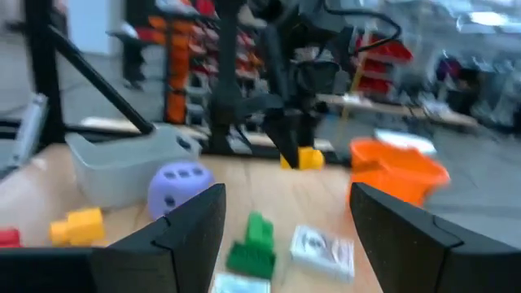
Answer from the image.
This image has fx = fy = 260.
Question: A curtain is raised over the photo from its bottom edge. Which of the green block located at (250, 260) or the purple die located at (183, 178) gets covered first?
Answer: the green block

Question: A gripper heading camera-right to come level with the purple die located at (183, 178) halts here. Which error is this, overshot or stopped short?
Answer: overshot

